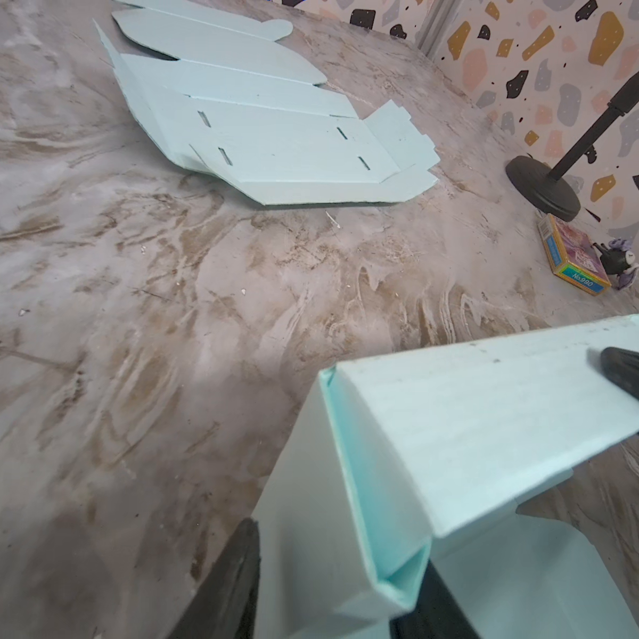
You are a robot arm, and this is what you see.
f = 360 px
Prompt: Could you work out how far sideways the hand needs to shift to line up with the box at (570, 249)? A rough figure will do.
Response: right 28 cm

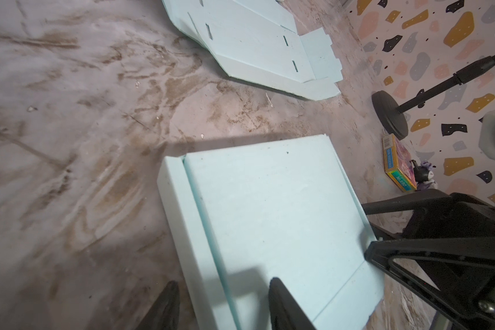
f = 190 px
Prompt: Could you work out how far sideways the hand needs to shift to line up with the box at (398, 168)? A rough figure will do.
Response: right 30 cm

